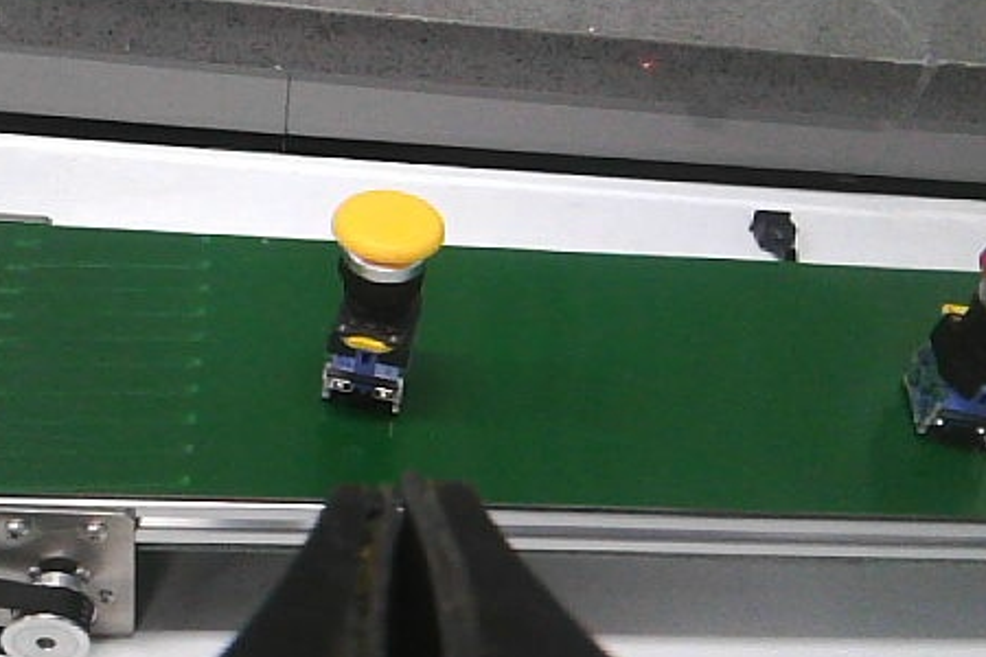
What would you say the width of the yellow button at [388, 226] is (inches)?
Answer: About 1.4 inches.
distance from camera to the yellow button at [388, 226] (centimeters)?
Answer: Maybe 35.2 centimeters.
